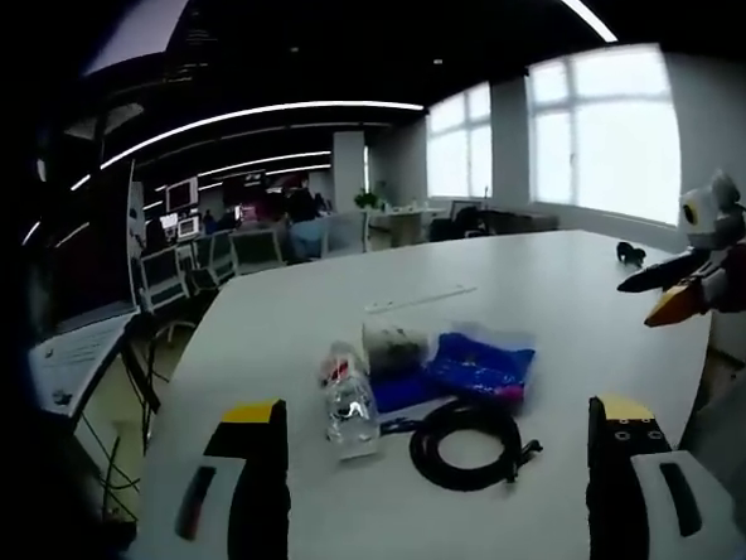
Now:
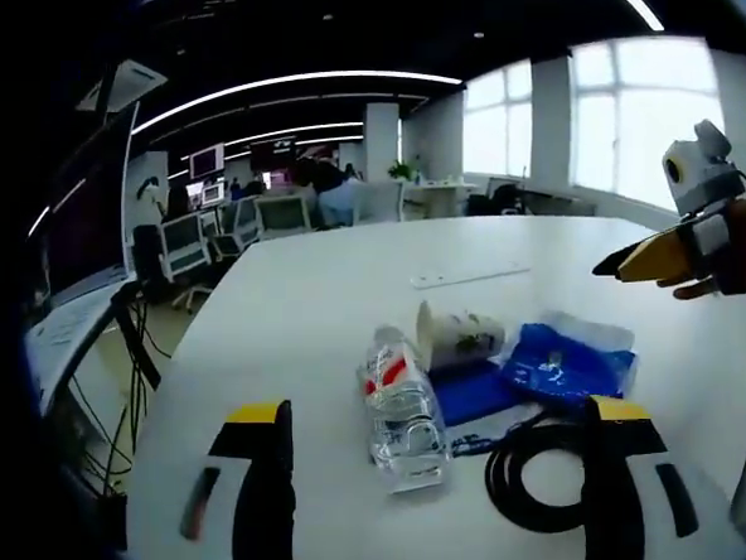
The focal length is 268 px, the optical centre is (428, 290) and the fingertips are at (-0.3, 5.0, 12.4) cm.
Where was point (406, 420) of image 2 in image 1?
[349, 408]
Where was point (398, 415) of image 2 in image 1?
[343, 404]
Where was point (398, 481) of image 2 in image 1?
[344, 450]
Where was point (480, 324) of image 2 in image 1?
[406, 336]
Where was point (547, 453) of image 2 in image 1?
[462, 431]
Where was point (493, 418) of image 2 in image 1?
[421, 406]
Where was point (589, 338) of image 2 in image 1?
[498, 341]
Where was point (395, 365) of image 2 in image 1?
[340, 368]
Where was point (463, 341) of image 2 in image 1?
[392, 349]
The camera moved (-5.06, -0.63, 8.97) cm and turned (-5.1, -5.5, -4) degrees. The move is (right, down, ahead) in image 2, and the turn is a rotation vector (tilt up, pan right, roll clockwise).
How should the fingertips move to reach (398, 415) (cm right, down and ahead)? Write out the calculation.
Match in image 1: (343, 404)
Lens distortion: too large to triangulate
Depth ≈ 18.3 cm
Right of the camera ≈ -2.3 cm
Down from the camera ≈ 9.2 cm
Offset = (right, down, depth) - fingertips = (-2.3, 9.2, 18.3) - (-0.3, 5.0, 12.4) = (-2.0, 4.2, 5.9) cm
If I closed now, would that point be between the fingertips? no
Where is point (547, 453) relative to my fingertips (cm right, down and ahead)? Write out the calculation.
Match in image 1: (462, 431)
Lens distortion: too large to triangulate
Depth ≈ 18.5 cm
Right of the camera ≈ 10.3 cm
Down from the camera ≈ 14.2 cm
Offset = (right, down, depth) - fingertips = (10.3, 14.2, 18.5) - (-0.3, 5.0, 12.4) = (10.6, 9.2, 6.1) cm
If I closed now, would that point be between the fingertips? no
